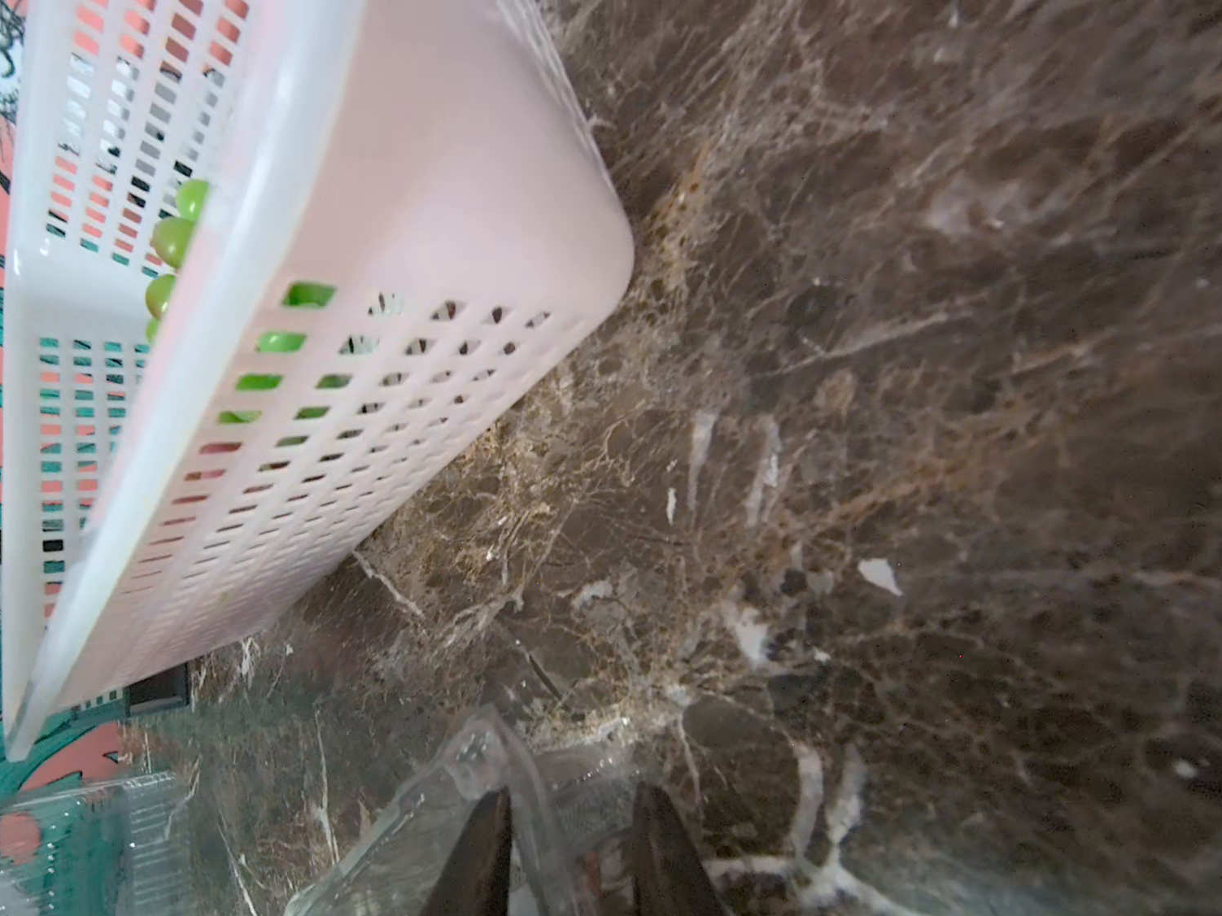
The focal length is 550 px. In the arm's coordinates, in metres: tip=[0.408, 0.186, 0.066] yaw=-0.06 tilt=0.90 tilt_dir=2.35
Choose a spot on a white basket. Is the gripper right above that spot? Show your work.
White basket: pixel (408, 229)
Where the gripper would land: (718, 740)
Error right in the image ≈ -0.002 m
Error up in the image ≈ 0.086 m
Image right, in the arm's axes = (cos(yaw), sin(yaw)) = (cos(-0.06), sin(-0.06)) = (0.998, -0.060)
Image up, in the arm's axes = (-sin(yaw), cos(yaw)) = (0.060, 0.998)
Move = error right * image right + error up * image up = -0.002 * (0.998, -0.060) + 0.086 * (0.060, 0.998) = (0.003, 0.086) m
Target = tip + move = (0.408, 0.186) + (0.003, 0.086) = (0.411, 0.272) m
Length of the move = sqrt(0.003^2 + 0.086^2) = 0.086 m
Lined up (within 0.02 m)? 0.086 >= 0.02, so no
